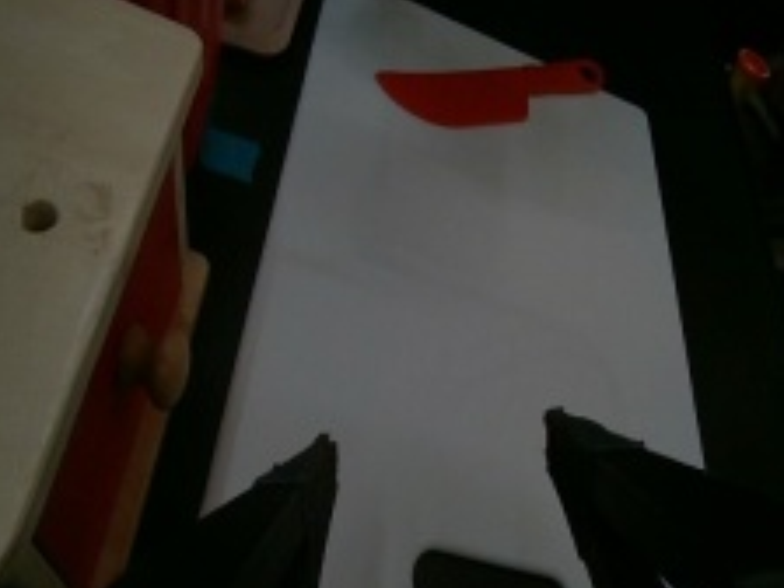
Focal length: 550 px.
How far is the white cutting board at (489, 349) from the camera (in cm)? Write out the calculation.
True size ≈ 27.8 cm
Edges: (257, 294), (689, 397)
Size in pixels = sqrt((689 - 257)^2 + (397 - 294)^2) = 444 px
Depth = focal length * true size / size in pixels = 550 * 27.8 / 444 = 34.4 cm
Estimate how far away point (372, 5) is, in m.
0.42
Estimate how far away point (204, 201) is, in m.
0.31
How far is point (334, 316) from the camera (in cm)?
30.3
